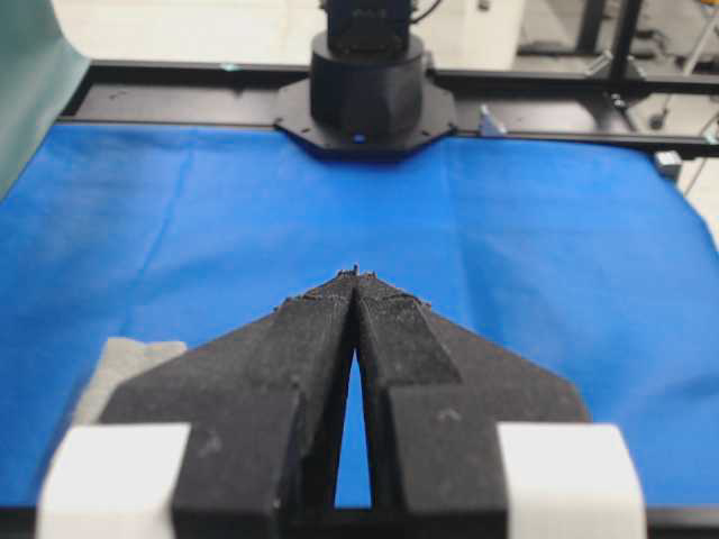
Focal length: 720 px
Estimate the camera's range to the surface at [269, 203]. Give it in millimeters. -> 665 mm
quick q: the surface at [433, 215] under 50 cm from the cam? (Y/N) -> N
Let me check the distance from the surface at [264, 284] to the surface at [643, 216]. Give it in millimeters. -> 354 mm
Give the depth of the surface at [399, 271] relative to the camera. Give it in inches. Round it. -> 23 in
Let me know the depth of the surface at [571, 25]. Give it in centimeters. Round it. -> 294 cm
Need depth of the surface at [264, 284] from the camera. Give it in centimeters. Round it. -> 57 cm
